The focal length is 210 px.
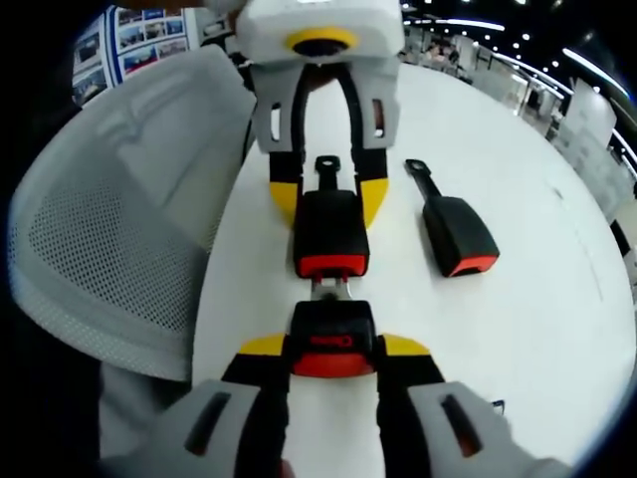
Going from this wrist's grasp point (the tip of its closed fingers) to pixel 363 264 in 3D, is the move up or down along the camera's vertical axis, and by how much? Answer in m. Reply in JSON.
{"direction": "up", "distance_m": 0.048}

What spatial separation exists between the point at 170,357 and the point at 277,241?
13.1 centimetres

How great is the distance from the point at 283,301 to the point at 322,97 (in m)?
0.446

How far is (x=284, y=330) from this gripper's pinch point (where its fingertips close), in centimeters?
3.2

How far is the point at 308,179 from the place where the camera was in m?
0.215

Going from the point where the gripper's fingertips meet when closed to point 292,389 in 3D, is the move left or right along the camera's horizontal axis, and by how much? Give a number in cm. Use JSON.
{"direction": "left", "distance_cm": 2.5}

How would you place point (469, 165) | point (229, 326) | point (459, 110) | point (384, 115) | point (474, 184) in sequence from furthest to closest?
point (459, 110)
point (469, 165)
point (474, 184)
point (229, 326)
point (384, 115)

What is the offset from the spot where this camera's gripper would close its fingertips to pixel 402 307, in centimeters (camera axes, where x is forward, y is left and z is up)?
(1.2, -5.1, 1.7)

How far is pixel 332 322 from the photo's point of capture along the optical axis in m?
0.112

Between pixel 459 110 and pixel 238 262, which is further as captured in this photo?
pixel 459 110

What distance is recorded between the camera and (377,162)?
13.1 centimetres

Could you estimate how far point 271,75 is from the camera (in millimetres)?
93

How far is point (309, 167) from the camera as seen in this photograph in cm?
22.7

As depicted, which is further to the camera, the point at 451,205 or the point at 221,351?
the point at 451,205

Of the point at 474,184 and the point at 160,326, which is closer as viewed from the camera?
the point at 160,326

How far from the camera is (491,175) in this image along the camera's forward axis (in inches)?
9.05

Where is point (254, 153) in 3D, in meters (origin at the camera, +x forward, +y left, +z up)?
(0.253, 0.095, 0.120)

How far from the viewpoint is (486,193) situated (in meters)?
0.206

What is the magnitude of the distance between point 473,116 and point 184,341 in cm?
73.3

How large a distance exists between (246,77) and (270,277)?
0.146 meters

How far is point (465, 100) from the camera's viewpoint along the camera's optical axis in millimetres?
514

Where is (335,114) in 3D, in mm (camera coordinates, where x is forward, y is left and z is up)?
(325, -19, 231)

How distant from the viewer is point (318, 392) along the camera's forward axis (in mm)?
107

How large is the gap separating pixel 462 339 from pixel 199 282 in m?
0.226

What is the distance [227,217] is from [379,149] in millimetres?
150

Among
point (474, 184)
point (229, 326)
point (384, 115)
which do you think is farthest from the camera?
point (474, 184)

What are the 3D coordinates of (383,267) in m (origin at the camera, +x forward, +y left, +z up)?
(0.155, -0.044, -0.018)
